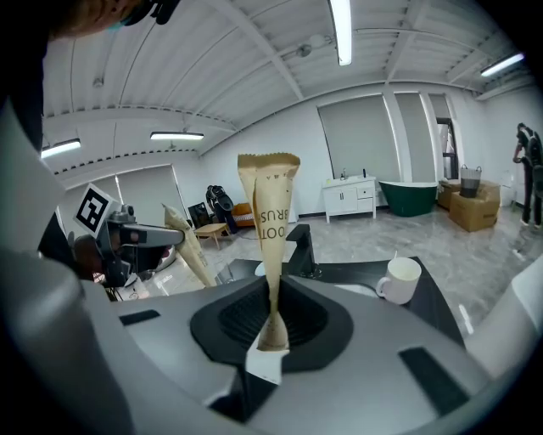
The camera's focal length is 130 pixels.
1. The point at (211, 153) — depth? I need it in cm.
382.2 cm.
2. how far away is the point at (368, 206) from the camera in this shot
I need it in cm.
209.2 cm.
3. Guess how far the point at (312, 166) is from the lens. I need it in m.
2.790 m.
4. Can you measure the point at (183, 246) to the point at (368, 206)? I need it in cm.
270.2 cm.
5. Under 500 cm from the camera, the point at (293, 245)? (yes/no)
Yes.
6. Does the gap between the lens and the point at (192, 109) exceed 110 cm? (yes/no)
Yes.
